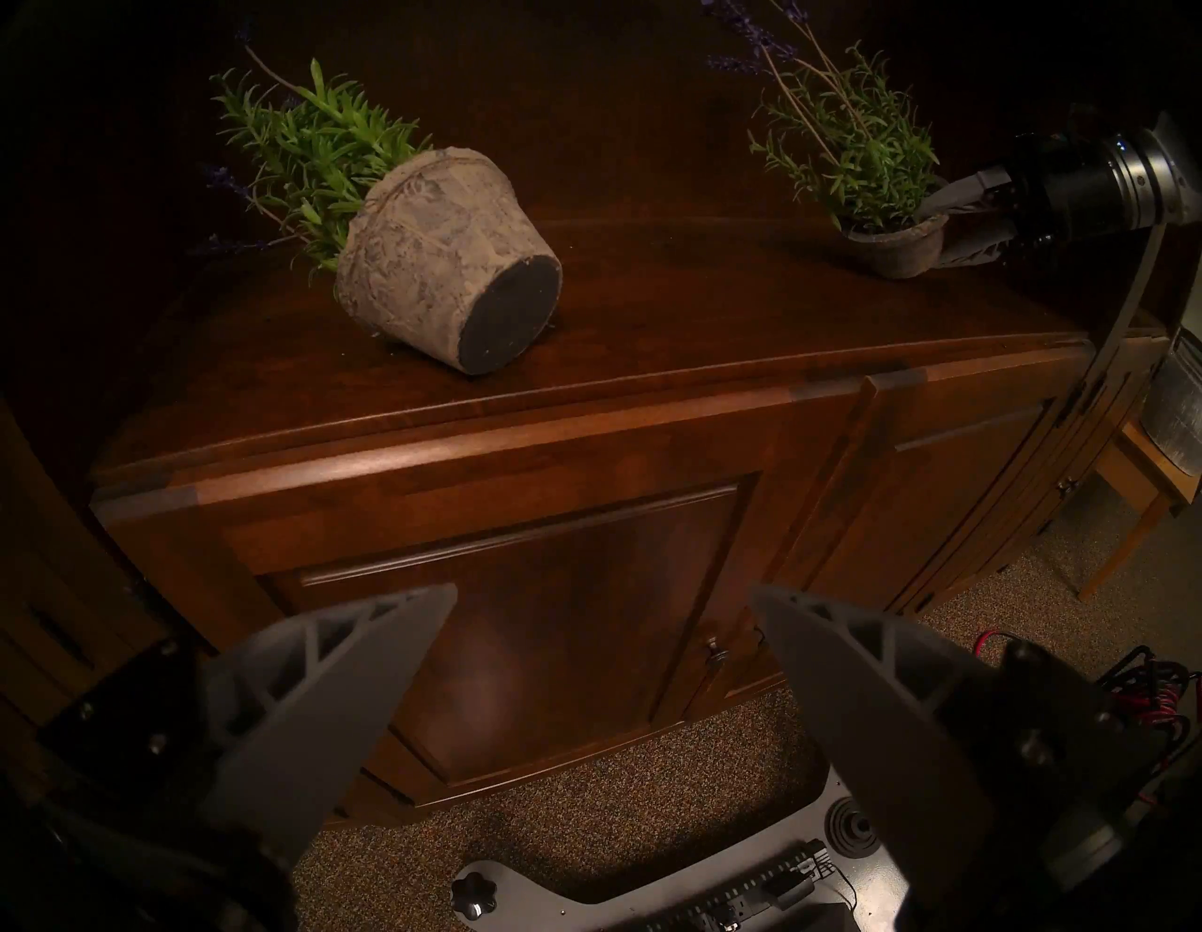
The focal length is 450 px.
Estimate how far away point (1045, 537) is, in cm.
116.9
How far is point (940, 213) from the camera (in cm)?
30.6
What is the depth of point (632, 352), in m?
0.246
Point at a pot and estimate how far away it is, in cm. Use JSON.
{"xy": [444, 267], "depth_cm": 16.8}
